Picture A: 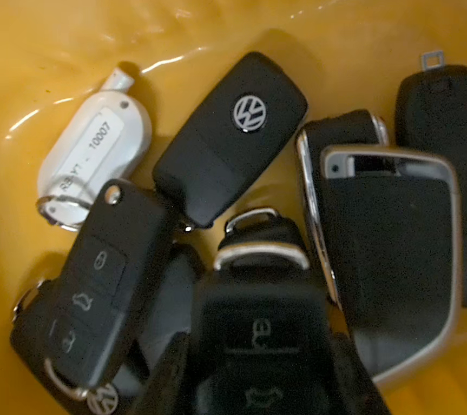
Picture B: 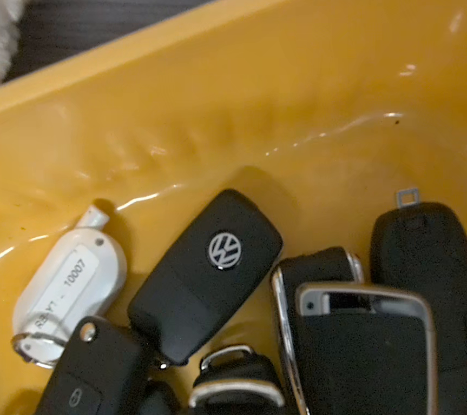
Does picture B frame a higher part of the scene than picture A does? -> yes
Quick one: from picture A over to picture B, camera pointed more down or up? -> up
